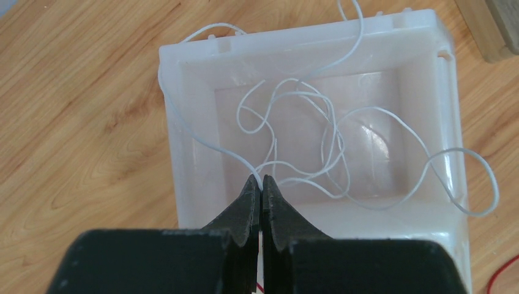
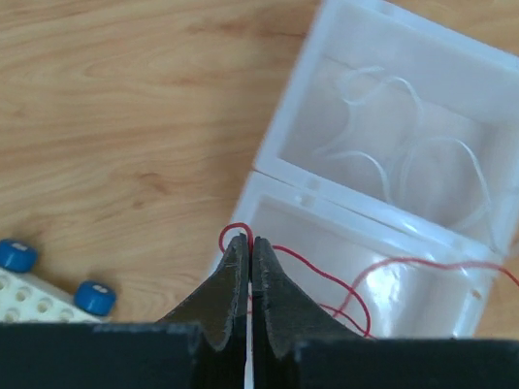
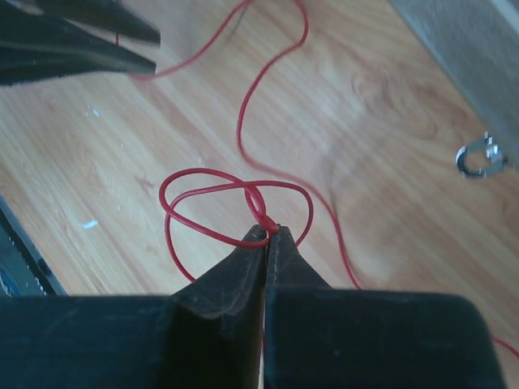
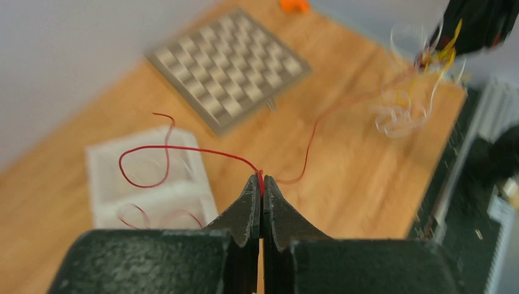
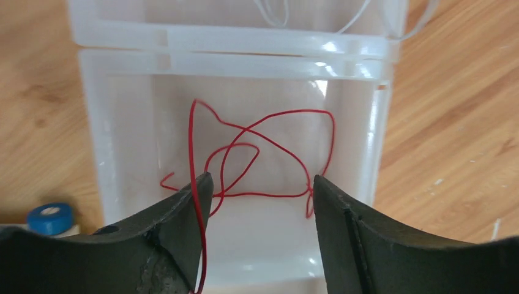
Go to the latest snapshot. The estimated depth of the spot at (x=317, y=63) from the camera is 5 inches.
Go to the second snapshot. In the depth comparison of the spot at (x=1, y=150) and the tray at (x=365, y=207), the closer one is the tray at (x=365, y=207).
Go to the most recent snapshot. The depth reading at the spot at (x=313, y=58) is 5 inches.
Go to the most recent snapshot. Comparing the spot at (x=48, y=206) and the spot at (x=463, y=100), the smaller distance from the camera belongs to the spot at (x=48, y=206).
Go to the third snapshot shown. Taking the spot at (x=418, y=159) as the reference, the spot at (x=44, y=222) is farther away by 9 inches.
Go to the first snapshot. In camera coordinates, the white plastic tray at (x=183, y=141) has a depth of 6 inches.
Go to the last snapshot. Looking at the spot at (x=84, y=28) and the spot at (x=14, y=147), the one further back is the spot at (x=14, y=147).
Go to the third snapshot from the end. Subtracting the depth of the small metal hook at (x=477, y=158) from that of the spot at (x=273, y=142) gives 2 inches.
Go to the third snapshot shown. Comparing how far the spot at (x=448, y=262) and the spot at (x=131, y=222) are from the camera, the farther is the spot at (x=131, y=222).
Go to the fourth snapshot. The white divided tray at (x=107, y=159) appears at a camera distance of 19 inches.
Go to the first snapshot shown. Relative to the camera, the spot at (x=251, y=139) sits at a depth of 8 inches.
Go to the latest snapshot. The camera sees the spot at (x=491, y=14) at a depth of 8 inches.
